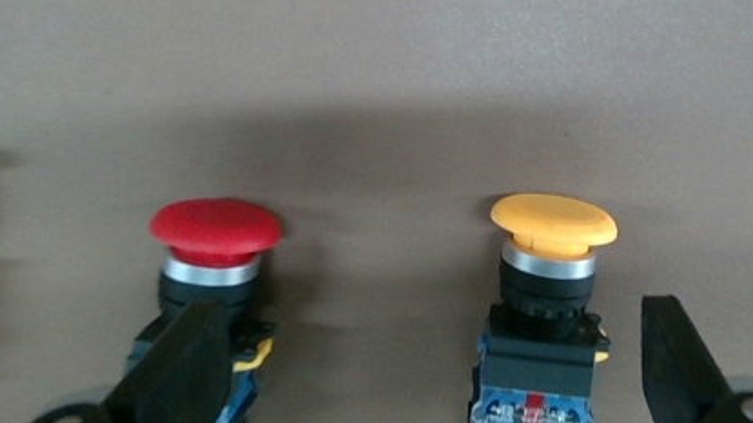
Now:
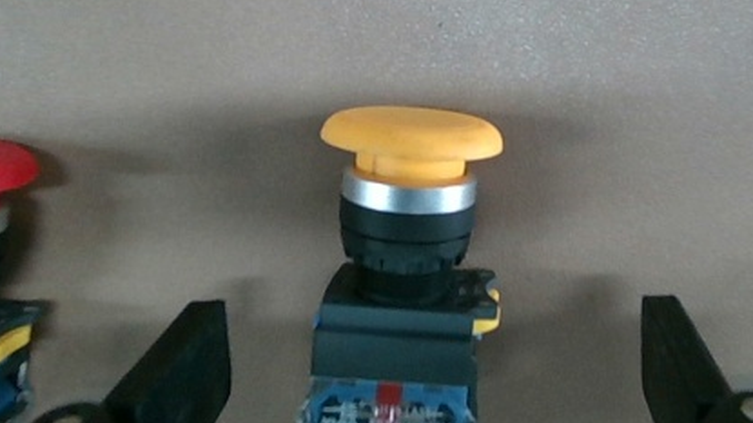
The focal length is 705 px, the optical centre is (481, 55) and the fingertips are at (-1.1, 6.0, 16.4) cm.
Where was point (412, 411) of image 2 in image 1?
[551, 413]
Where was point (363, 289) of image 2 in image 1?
[513, 324]
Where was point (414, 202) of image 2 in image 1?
[556, 270]
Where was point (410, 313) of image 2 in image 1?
[550, 345]
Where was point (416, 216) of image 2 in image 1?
[557, 280]
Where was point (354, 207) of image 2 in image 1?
[512, 269]
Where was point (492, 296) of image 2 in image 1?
[604, 335]
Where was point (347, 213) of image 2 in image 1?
[506, 272]
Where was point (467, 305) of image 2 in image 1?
[588, 341]
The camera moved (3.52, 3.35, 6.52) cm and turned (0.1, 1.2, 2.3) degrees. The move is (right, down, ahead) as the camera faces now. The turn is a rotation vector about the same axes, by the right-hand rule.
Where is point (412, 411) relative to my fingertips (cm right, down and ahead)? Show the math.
Same point in image 1: (551, 413)
Lens distortion: small
With the camera's turn undone = (551, 413) rotated by (-0.1, -1.2, -2.3) degrees = (550, 411)
Parallax in x = 550 - 412 = 138 px
Pixels from centre = 550 - 481 = 69 px
Depth = (focal length * move right - pixels from centre * move ahead) / parallax = (705 * 3.52 - 69 * 6.52) / 138 = (2481.6 - 449.88) / 138 = 2031.72 / 138 = 14.7 cm
Right of the camera = (x - centre x) * depth / focal length = (412 - 481) * 14.7 / 705 = -1.4 cm
Down from the camera = (y - centre y) * depth / focal length = (411 - 55) * 14.7 / 705 = 7.4 cm
From the fingertips = (right, down, depth) - fingertips = (-1.4, 7.4, 14.7) - (-1.1, 6.0, 16.4) = (-0.3, 1.4, -1.7) cm
Between the fingers? maybe
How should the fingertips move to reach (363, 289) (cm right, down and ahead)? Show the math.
Same point in image 1: (513, 324)
Lens distortion: small
With the camera's turn undone = (513, 324) rotated by (-0.1, -1.2, -2.3) degrees = (509, 324)
Parallax in x = 509 - 363 = 146 px
Pixels from centre = 509 - 481 = 28 px
Depth = (focal length * move right - pixels from centre * move ahead) / parallax = (705 * 3.52 - 28 * 6.52) / 146 = (2481.6 - 182.56) / 146 = 2299.04 / 146 = 15.7 cm
Right of the camera = (x - centre x) * depth / focal length = (363 - 481) * 15.7 / 705 = -2.6 cm
Down from the camera = (y - centre y) * depth / focal length = (289 - 55) * 15.7 / 705 = 5.2 cm
From the fingertips = (right, down, depth) - fingertips = (-2.6, 5.2, 15.7) - (-1.1, 6.0, 16.4) = (-1.5, -0.8, -0.7) cm
Between the fingers? yes
